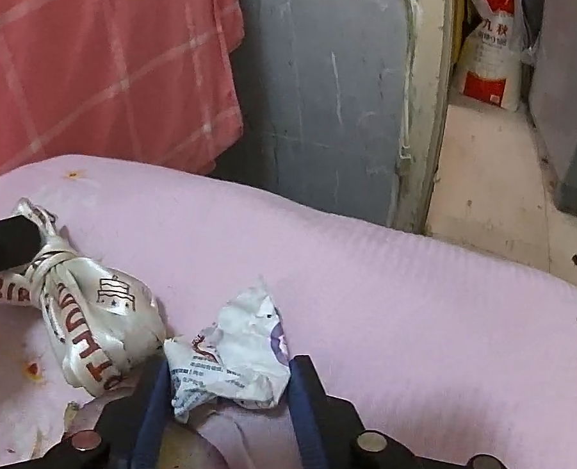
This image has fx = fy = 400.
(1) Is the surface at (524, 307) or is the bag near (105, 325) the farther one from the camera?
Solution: the surface at (524, 307)
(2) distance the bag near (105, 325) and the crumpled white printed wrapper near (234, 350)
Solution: 40 millimeters
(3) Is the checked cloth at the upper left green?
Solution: No, it's red.
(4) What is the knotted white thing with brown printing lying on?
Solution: It is lying on the pale pink surface.
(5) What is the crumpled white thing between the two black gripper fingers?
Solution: It looks like a crumpled piece of wrapper or paper with some purple and dark printing.
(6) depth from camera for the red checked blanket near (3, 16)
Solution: 186 millimeters
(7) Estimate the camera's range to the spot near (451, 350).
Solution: 119 millimeters
